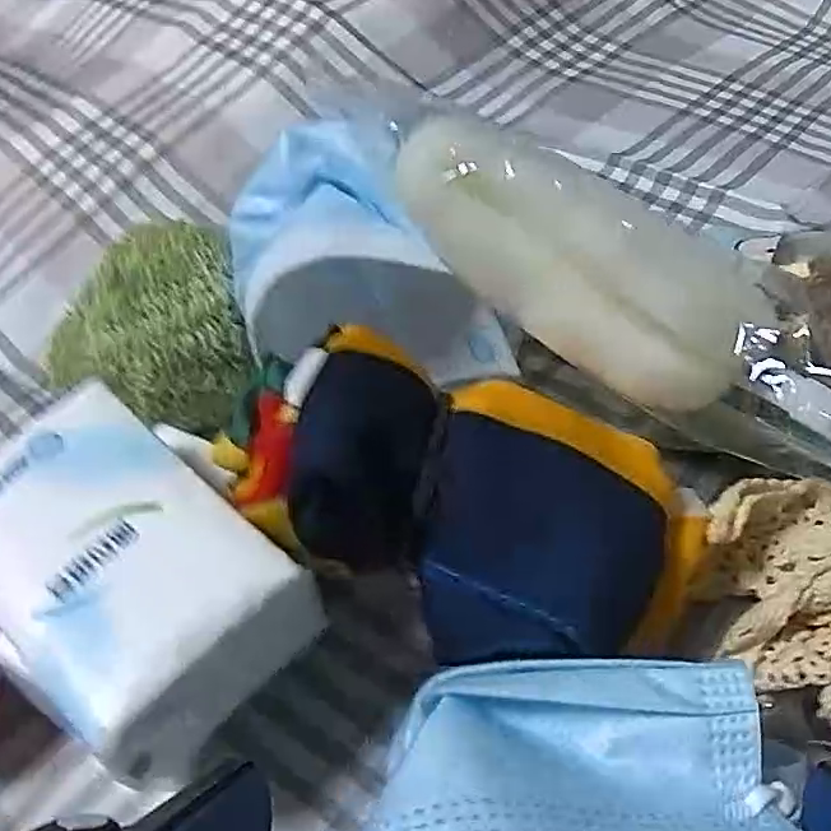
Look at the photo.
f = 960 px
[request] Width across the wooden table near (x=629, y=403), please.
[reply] No wooden table in view.
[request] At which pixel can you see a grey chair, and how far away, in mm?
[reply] Not visible.
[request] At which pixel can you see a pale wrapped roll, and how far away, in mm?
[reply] (x=585, y=263), 181 mm
